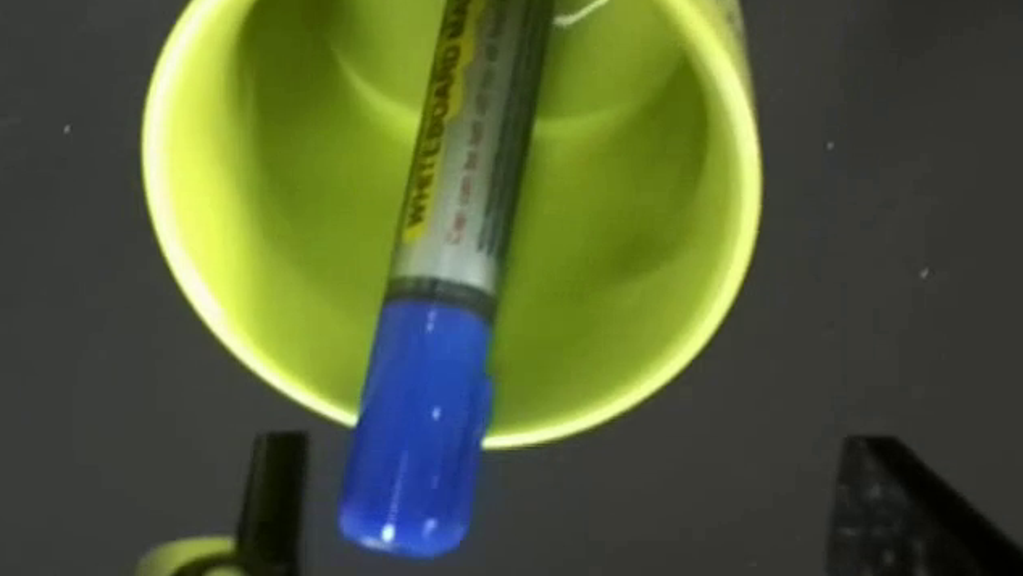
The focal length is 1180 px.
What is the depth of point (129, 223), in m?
0.301
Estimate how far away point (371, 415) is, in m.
0.177
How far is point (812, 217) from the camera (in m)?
0.264
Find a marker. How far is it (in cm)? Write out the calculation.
Location: (436, 250)
Edge pixels: (399, 233), (505, 253)
Apparent size = √((505 − 399)² + (253 − 233)²) = 108 px
Real size ≈ 1.7 cm
Distance = focal length × real size ÷ apparent size = 1180 × 1.7 ÷ 108 = 18.6 cm
